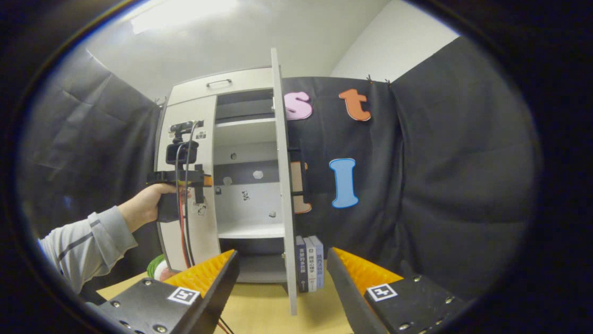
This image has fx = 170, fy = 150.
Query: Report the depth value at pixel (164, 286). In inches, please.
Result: Around 2.0 in.
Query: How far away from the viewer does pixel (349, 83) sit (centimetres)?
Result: Roughly 106.3 cm.
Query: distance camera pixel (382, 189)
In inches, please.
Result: Depth: 37.0 in.
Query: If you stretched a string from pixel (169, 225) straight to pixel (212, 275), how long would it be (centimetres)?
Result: ~61.2 cm
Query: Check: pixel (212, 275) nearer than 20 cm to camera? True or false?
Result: True
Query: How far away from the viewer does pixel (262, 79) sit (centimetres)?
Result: I'd say 63.0 cm.
